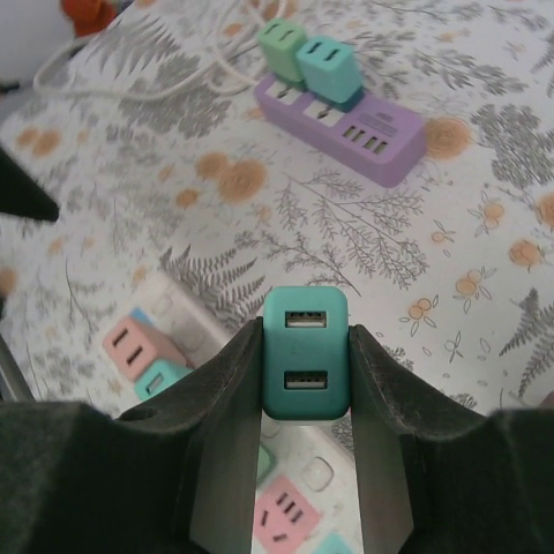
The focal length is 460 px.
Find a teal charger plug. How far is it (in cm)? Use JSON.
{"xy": [306, 386], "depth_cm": 13.0}
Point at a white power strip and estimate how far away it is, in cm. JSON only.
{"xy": [319, 468], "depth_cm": 25.4}
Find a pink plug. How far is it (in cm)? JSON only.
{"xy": [134, 345], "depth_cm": 27.2}
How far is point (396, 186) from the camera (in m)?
0.35
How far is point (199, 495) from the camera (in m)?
0.06
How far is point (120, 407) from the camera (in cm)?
34.6
